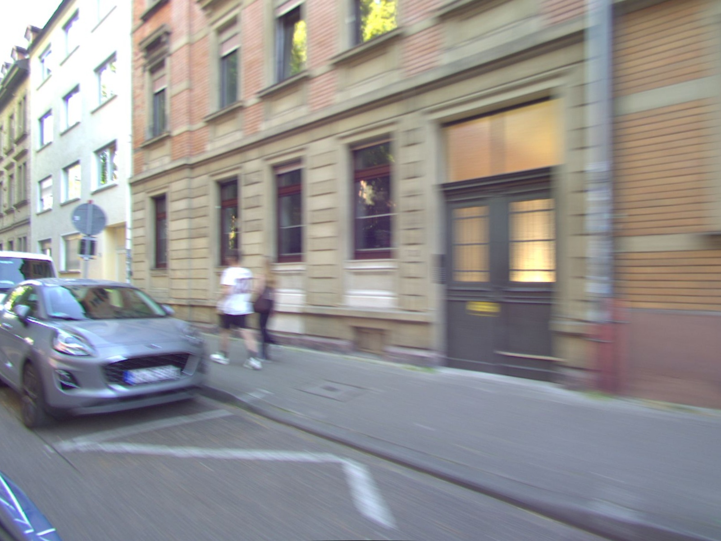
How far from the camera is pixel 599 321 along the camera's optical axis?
16.4ft

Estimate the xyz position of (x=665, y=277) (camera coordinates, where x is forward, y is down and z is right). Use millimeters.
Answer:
(4751, 67, 3256)

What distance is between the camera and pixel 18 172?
2367cm

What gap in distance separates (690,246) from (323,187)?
18.2ft

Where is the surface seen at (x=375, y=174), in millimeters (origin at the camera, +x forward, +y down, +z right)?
(7671, -1594, 256)

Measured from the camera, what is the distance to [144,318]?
18.1 feet

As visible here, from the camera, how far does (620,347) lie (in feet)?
15.8

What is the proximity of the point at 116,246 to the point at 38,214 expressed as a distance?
8.04 meters

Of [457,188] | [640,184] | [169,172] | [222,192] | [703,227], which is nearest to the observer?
[703,227]

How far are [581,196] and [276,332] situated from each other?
486 cm

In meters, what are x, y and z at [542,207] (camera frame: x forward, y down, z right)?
(5.84, -0.80, 2.38)

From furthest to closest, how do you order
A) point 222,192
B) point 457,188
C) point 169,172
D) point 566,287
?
point 169,172 > point 222,192 > point 457,188 > point 566,287

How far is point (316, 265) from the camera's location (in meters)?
8.27

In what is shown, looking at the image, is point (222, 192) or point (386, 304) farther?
point (222, 192)

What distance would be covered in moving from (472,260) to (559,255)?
1.23 metres

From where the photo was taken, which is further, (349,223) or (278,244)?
(278,244)

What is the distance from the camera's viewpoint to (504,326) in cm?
608

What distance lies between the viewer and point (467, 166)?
775 cm

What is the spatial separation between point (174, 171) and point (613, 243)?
34.4 feet

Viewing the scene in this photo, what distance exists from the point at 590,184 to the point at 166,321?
17.4ft

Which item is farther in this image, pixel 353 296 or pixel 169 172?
pixel 169 172

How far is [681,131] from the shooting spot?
4654mm

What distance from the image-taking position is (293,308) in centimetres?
857
